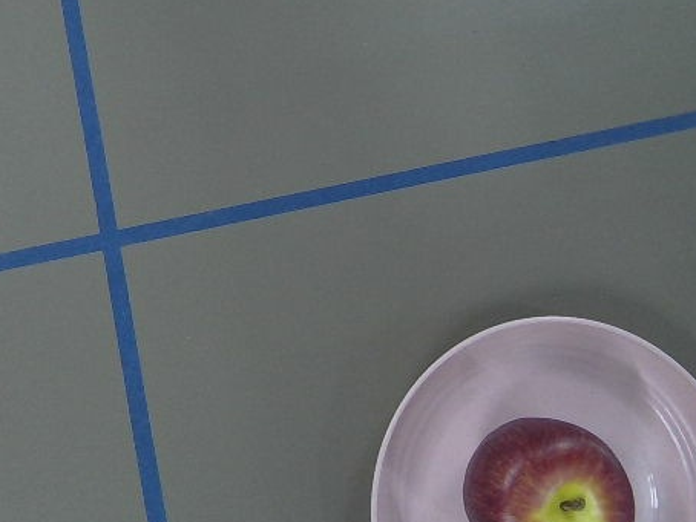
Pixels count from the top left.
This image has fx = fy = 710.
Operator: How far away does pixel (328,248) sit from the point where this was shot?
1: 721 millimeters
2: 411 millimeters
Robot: 2
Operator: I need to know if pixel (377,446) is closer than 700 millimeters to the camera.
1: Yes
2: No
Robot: 1
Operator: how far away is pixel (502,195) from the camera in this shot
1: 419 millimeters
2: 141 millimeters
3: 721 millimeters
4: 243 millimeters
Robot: 1
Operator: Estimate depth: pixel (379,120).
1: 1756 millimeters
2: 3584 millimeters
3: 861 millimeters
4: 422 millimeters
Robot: 4
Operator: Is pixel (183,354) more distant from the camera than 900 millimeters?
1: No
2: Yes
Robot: 1
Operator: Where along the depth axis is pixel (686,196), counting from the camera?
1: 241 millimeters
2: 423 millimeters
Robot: 2
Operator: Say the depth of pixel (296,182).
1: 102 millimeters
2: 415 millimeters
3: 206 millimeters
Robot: 2
